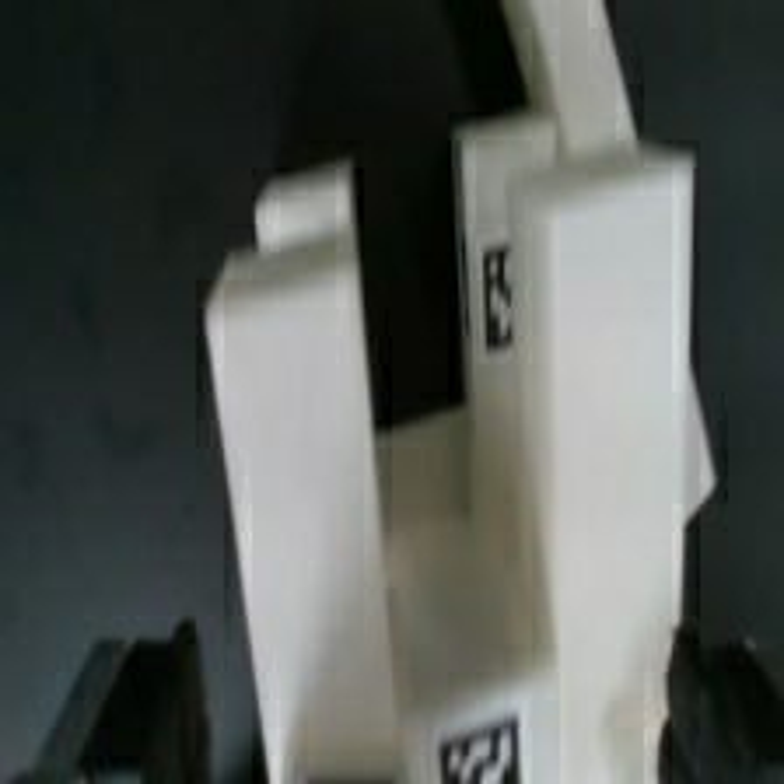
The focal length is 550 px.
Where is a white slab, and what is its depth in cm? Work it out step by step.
Location: (285, 330)
Edge pixels: (234, 506), (377, 493)
Apparent size = √((377 − 234)² + (506 − 493)²) = 144 px
Physical size ≈ 3.1 cm
Distance = focal length × physical size ÷ apparent size = 550 × 3.1 ÷ 144 = 11.8 cm
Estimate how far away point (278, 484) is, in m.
0.120
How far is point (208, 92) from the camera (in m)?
0.194
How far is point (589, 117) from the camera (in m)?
0.174
